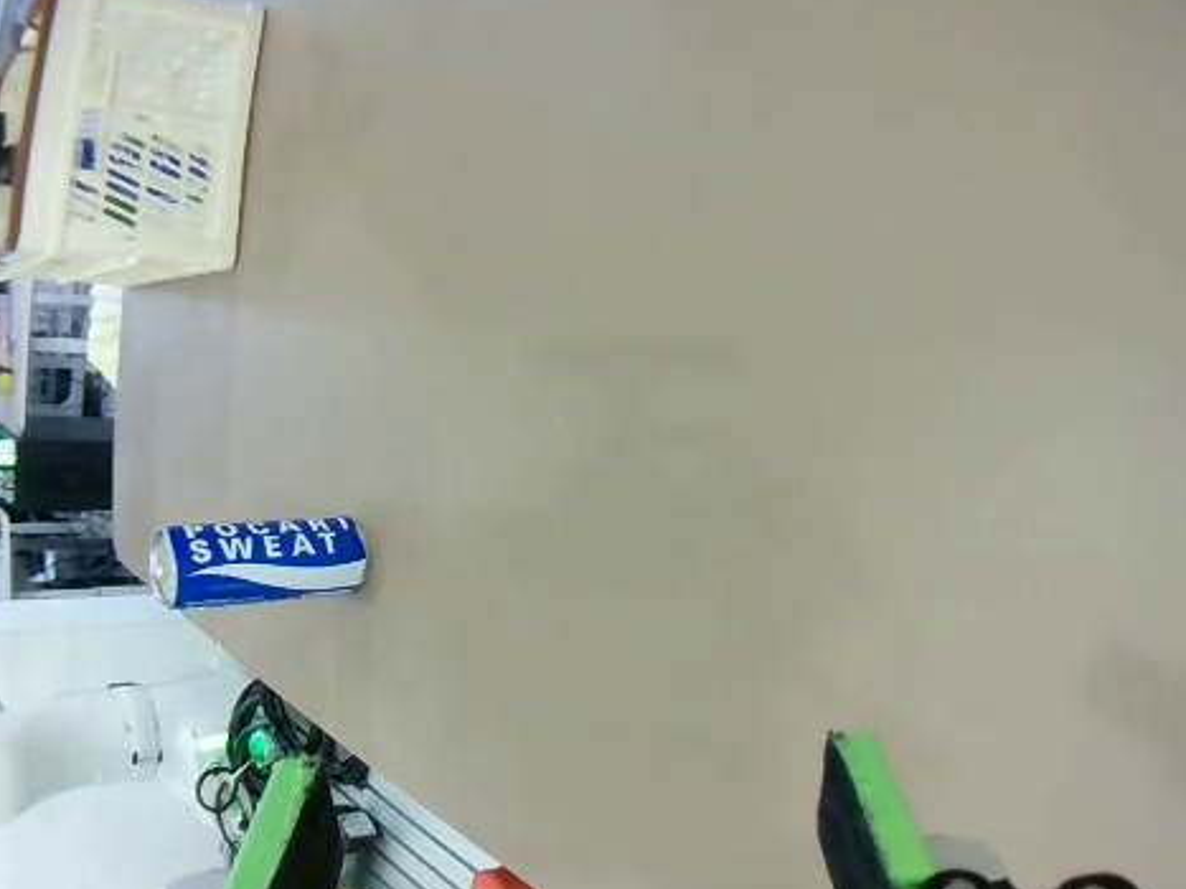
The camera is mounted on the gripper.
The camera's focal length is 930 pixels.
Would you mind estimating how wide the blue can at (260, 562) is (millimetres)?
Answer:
approximately 45 mm
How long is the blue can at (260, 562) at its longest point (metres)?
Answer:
approximately 0.13 m
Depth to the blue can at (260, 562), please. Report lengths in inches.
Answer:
approximately 20 in
